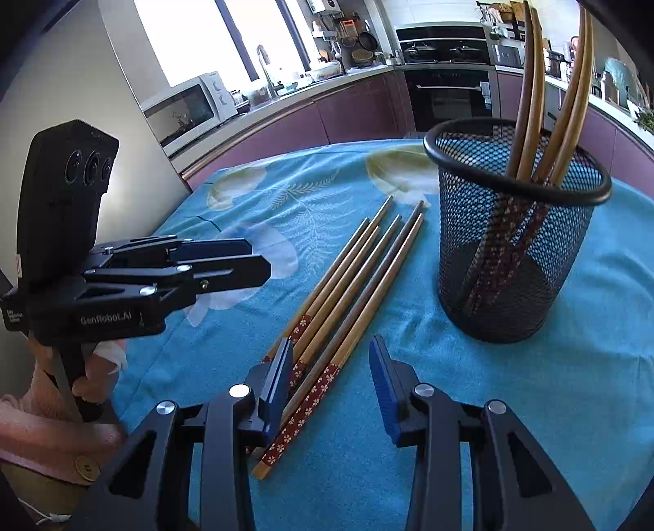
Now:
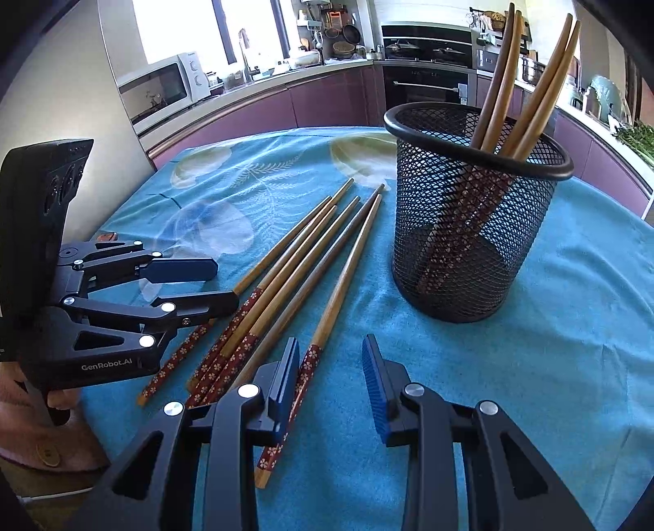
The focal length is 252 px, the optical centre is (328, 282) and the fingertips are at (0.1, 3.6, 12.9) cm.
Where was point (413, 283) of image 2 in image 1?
[458, 306]
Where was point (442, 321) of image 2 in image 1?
[487, 343]
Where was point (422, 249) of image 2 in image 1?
[467, 272]
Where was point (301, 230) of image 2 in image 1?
[346, 253]
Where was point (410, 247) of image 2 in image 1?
[453, 271]
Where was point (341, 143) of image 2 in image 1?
[376, 158]
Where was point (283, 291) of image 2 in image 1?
[331, 316]
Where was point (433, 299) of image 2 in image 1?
[478, 322]
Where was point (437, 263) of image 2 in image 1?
[482, 286]
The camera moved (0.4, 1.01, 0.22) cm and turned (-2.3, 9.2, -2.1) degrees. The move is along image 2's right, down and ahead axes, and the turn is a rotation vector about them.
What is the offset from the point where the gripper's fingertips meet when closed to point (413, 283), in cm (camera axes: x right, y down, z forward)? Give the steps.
In image 1: (458, 306)
Lens distortion: too large to triangulate
Depth by eye ≈ 13.5 cm
Right of the camera ≈ 4.7 cm
Down from the camera ≈ 0.0 cm
Offset = (right, down, depth) − fingertips = (4.7, 0.0, 13.5) − (0.1, 3.6, 12.9) = (4.6, -3.6, 0.6) cm
Is that point where the fingertips would close? no
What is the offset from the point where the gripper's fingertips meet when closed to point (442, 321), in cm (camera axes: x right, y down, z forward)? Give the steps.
In image 1: (487, 343)
Lens distortion: too large to triangulate
Depth by eye ≈ 13.2 cm
Right of the camera ≈ 6.4 cm
Down from the camera ≈ 2.2 cm
Offset = (right, down, depth) − fingertips = (6.4, 2.2, 13.2) − (0.1, 3.6, 12.9) = (6.3, -1.4, 0.3) cm
Is that point where the fingertips would close? no
